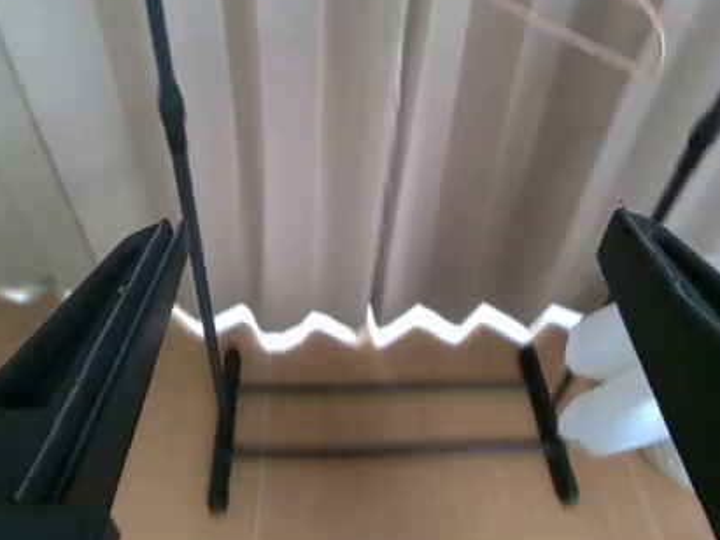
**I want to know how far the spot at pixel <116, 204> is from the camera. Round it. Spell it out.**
Four feet.

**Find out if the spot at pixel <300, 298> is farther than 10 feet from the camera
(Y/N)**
N.

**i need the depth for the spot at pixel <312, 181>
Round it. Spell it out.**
Four feet.

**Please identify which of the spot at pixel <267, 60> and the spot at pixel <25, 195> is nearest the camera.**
The spot at pixel <267, 60>.

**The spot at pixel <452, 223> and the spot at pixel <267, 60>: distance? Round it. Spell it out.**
Two feet.

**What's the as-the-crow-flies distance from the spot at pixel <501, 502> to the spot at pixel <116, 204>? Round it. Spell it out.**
Three feet.

